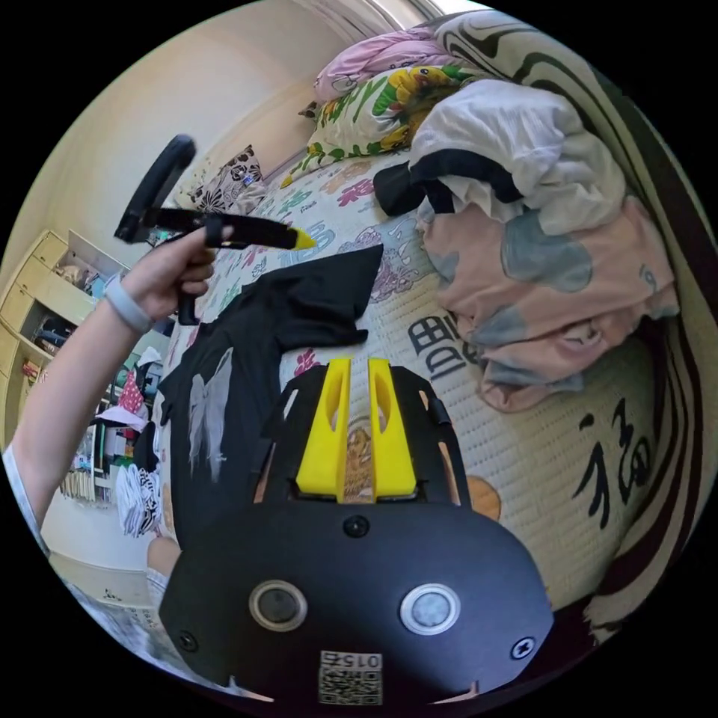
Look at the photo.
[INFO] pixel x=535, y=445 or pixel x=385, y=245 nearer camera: pixel x=535, y=445
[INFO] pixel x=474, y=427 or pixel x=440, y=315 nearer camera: pixel x=474, y=427
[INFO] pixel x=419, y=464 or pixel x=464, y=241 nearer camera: pixel x=419, y=464
